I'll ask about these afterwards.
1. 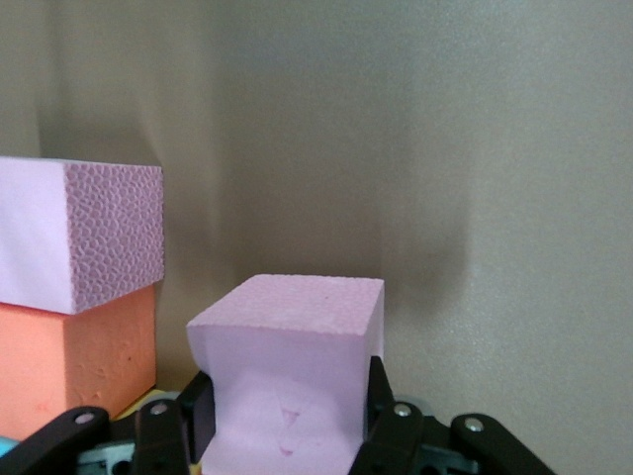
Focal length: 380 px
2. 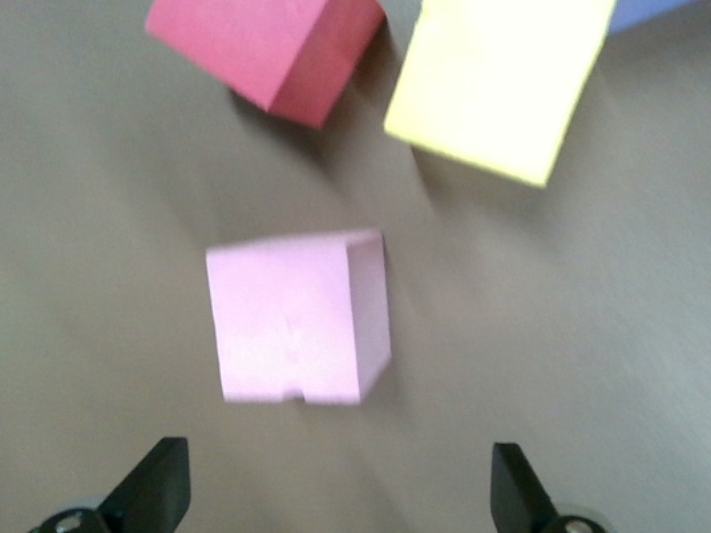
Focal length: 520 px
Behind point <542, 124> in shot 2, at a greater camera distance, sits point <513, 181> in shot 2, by 0.061 m.
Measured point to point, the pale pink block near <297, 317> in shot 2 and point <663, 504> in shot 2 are 0.192 m apart.
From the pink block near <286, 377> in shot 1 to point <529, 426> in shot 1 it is 0.125 m.
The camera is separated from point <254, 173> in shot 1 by 0.185 m.
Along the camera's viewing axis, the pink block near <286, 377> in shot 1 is 0.121 m out.
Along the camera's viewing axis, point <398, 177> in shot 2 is 0.240 m out.
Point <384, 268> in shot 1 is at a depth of 0.177 m.
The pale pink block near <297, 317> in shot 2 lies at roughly 0.201 m from the camera.
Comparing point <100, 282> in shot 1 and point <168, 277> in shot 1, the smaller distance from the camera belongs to point <100, 282> in shot 1.
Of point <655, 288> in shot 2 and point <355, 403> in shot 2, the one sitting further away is point <355, 403> in shot 2.
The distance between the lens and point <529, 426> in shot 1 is 0.173 m.
